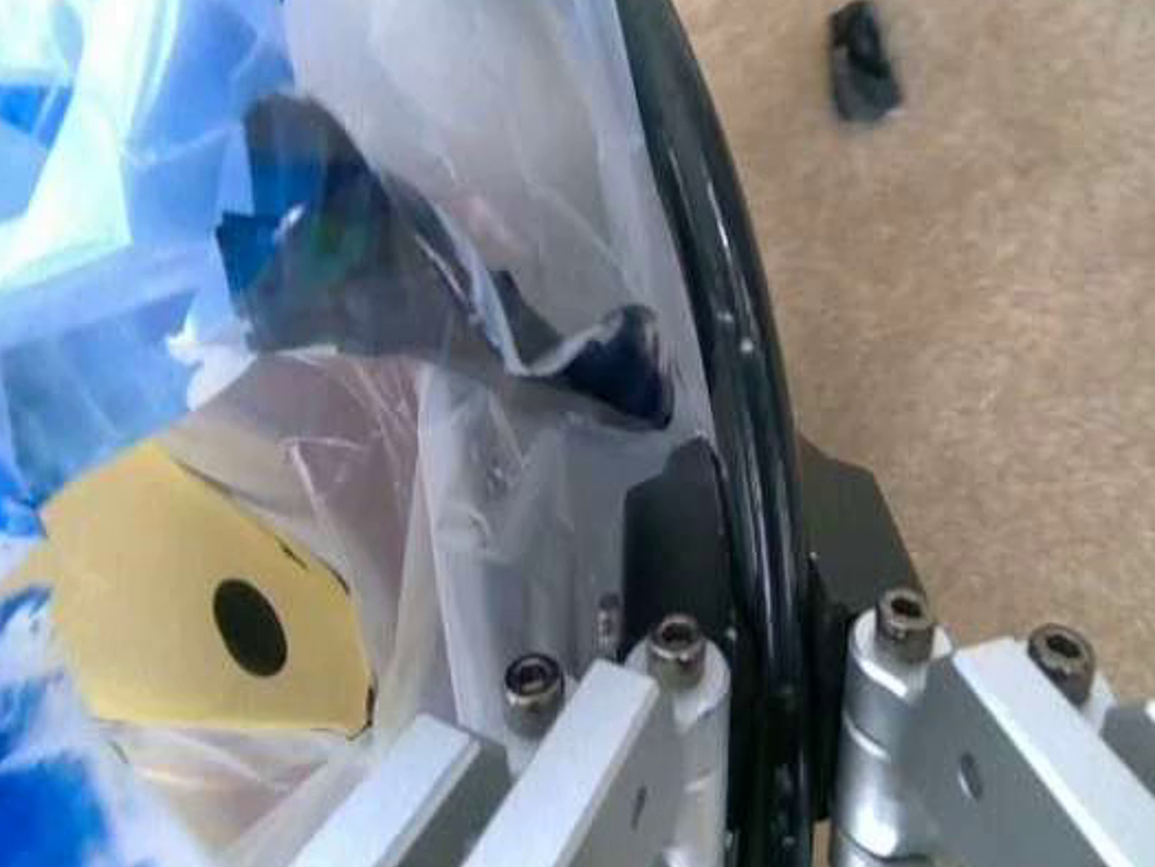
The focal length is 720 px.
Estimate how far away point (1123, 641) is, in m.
0.335
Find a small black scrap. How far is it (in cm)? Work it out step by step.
Pixel: (865, 82)
Opposite edges: (833, 70), (885, 54)
Span in the image = sqrt((885 - 833)^2 + (70 - 54)^2) = 54 px
Actual span: about 2.8 cm
Distance from the camera = focal length * actual span / span in the image = 720 * 2.8 / 54 = 37.3 cm
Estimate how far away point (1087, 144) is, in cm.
35.3
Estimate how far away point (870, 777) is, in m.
0.094
